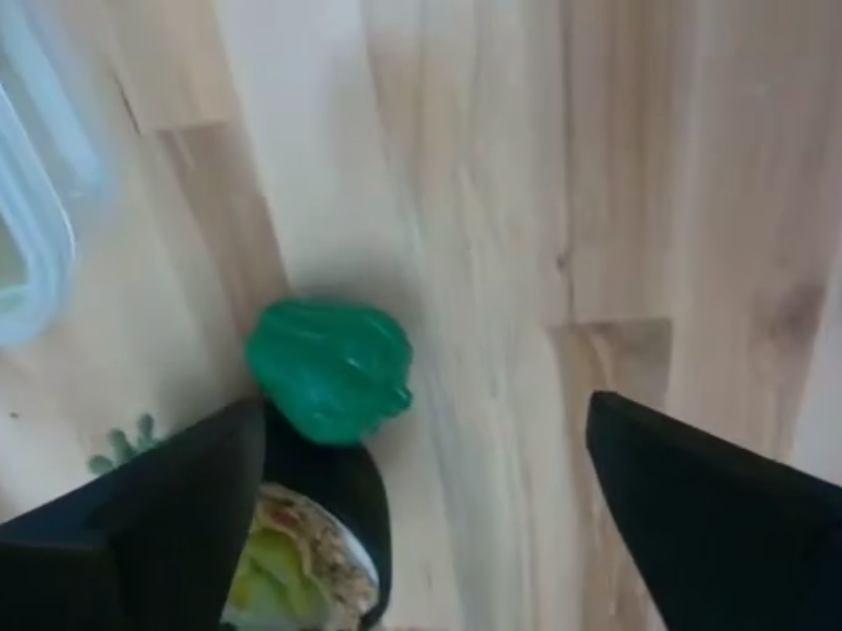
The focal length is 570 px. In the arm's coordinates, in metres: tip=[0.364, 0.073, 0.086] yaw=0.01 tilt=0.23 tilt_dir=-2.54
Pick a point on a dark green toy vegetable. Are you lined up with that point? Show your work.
Dark green toy vegetable: pixel (327, 353)
Going straight down, the gripper lands at: (455, 252)
Gap right in the picture: about -0.036 m
Gap up in the picture: about -0.024 m
Picture right, in the arm's axes = (cos(yaw), sin(yaw)) = (cos(0.01), sin(0.01)) = (1.000, 0.010)
Picture up, in the arm's axes = (-sin(yaw), cos(yaw)) = (-0.010, 1.000)
Move = gap right * picture right + gap up * picture up = -0.036 * (1.000, 0.010) + (-0.024) * (-0.010, 1.000) = (-0.036, -0.024) m
New position = tip + move = (0.364, 0.073) + (-0.036, -0.024) = (0.328, 0.049) m
Distance to move = sqrt((-0.036)^2 + (-0.024)^2) = 0.043 m
Lined up (within 0.02 m)? 0.043 >= 0.02, so no
